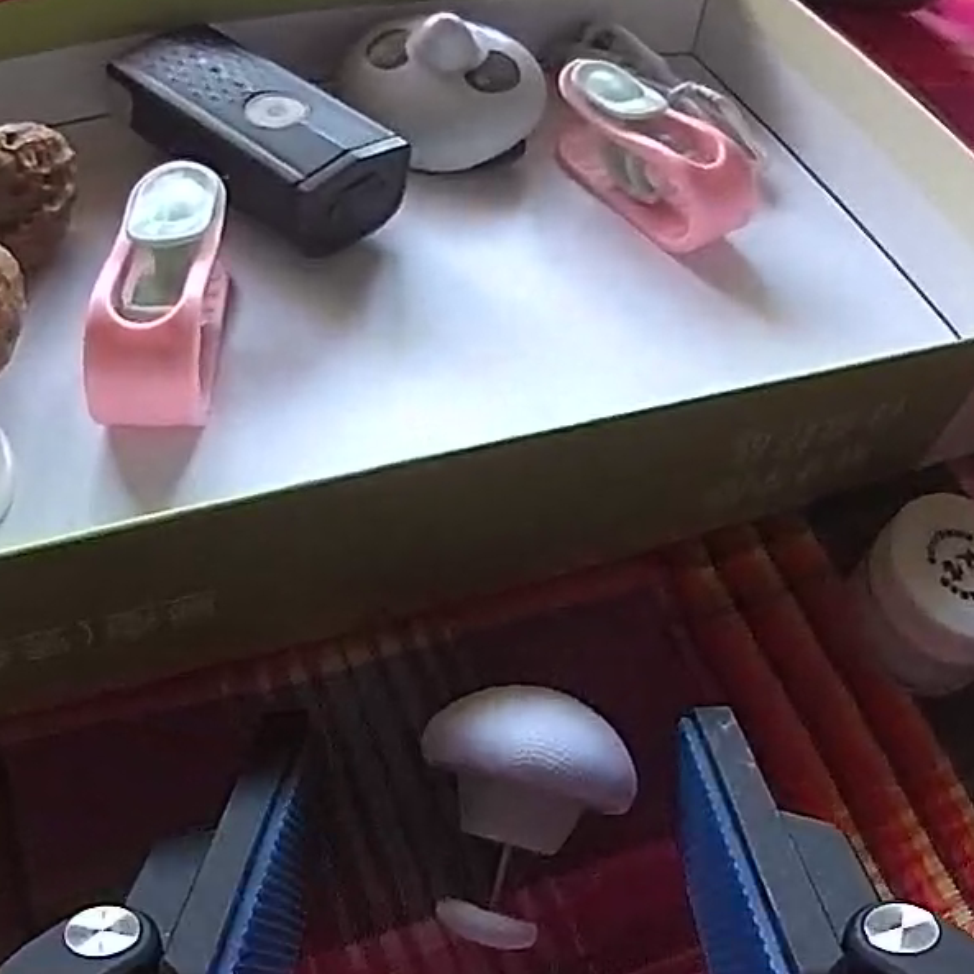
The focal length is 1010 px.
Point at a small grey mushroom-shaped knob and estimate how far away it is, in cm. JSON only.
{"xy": [536, 758], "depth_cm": 10.8}
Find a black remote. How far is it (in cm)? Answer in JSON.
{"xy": [307, 165], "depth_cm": 16.9}
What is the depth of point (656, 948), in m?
0.118
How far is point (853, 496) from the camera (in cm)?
16.9
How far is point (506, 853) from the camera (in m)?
0.116
